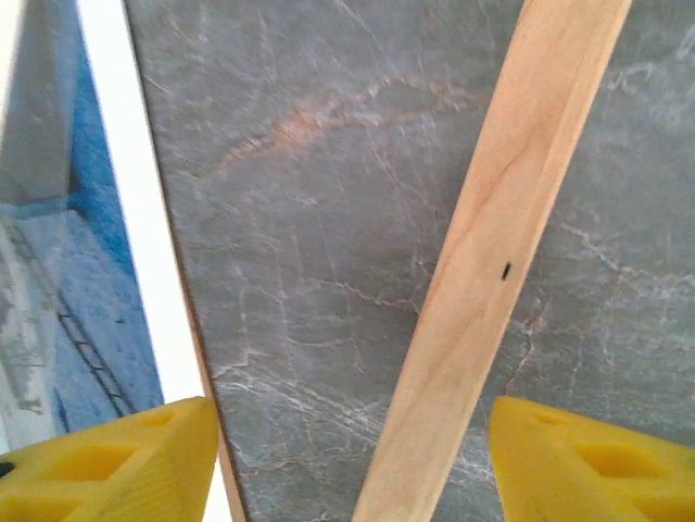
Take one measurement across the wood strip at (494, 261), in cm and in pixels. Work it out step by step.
True size ~ 2.1 cm
Endpoints: (444, 242), (524, 273)
Size in pixels = sqrt((524 - 444)**2 + (273 - 242)**2) = 86 px
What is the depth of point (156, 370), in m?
0.149
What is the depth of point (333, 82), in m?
0.117
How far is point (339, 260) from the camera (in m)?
0.124
